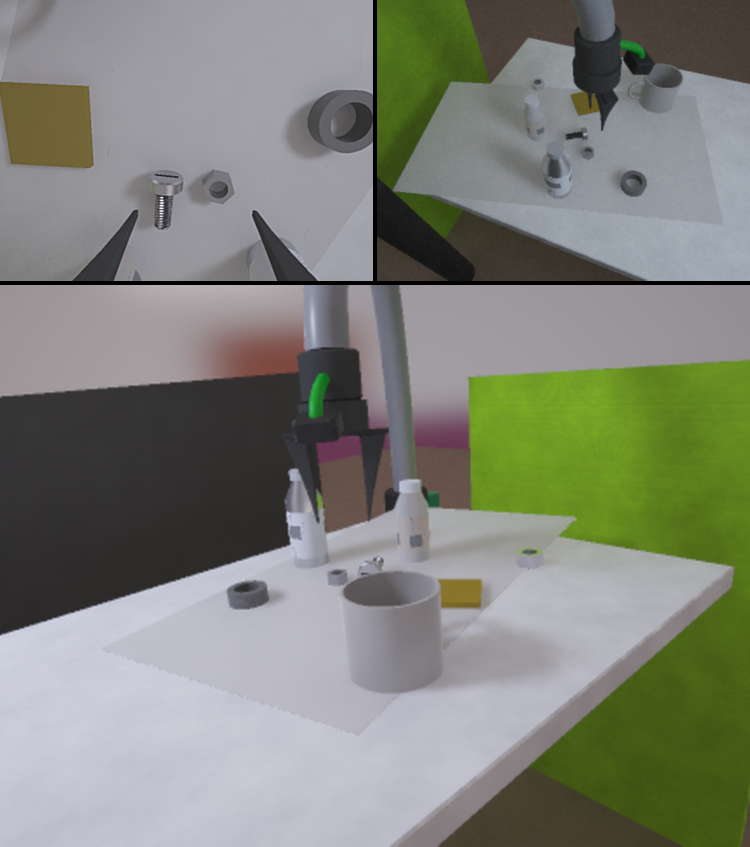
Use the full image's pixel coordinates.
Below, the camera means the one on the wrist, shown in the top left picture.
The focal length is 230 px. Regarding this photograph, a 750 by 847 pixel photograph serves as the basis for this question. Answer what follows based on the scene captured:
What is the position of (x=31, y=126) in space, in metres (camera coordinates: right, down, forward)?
(-0.134, -0.012, 0.195)

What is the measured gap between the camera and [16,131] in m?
0.197

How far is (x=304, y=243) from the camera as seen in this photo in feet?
0.733

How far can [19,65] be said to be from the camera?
0.191 metres

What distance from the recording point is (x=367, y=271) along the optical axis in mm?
230

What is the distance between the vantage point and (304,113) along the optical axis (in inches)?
7.59

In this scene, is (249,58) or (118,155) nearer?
(249,58)

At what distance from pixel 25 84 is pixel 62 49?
0.041 metres

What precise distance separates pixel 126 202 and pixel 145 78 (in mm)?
119

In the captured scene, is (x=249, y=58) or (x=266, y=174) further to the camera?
(x=266, y=174)

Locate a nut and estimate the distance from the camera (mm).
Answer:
(221, 194), 206 mm

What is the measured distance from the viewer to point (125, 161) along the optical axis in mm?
209

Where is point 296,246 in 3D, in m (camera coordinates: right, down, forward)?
(0.110, 0.106, 0.224)

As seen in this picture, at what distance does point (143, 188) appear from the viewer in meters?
0.215

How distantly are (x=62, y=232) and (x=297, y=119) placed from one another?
25.1cm

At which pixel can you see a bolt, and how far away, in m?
[164, 187], 0.180 m

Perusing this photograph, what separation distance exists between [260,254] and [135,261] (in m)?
0.118

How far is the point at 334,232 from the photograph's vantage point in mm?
219

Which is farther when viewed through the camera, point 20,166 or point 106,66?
point 20,166

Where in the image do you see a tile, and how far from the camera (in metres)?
(47,124), 0.194 metres
